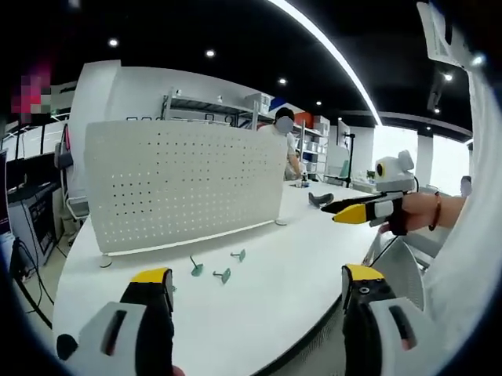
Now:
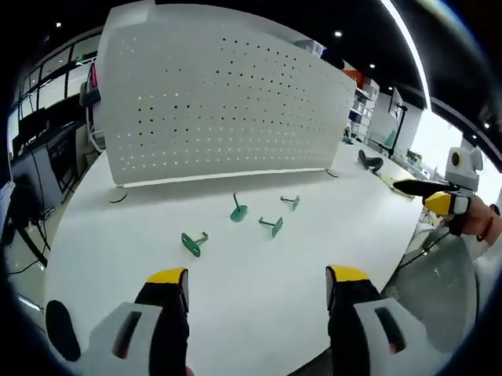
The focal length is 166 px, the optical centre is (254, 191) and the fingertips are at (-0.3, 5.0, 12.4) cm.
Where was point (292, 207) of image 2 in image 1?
[239, 260]
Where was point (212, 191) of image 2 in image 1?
[176, 255]
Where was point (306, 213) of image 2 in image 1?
[254, 262]
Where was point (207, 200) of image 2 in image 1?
[173, 262]
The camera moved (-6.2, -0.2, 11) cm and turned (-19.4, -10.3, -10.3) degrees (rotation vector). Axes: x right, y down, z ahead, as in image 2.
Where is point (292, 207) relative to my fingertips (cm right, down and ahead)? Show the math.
Match in image 1: (239, 260)
Lens distortion: too large to triangulate
Depth by eye: about 36.7 cm
Right of the camera = (x - centre x) * depth / focal length = (292 - 254) * 36.7 / 166 = 8.4 cm
Down from the camera = (y - centre y) * depth / focal length = (207 - 191) * 36.7 / 166 = 3.5 cm
From the fingertips = (right, down, depth) - fingertips = (8.4, 3.5, 36.7) - (-0.3, 5.0, 12.4) = (8.7, -1.5, 24.3) cm
Would closing now pinch that exact spot? no
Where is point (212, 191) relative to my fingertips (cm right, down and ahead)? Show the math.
Match in image 1: (176, 255)
Lens distortion: too large to triangulate
Depth by eye: about 36.6 cm
Right of the camera: about -9.4 cm
Down from the camera: about -0.1 cm
From the fingertips = (right, down, depth) - fingertips = (-9.4, -0.1, 36.6) - (-0.3, 5.0, 12.4) = (-9.1, -5.1, 24.2) cm
Would closing now pinch that exact spot? no
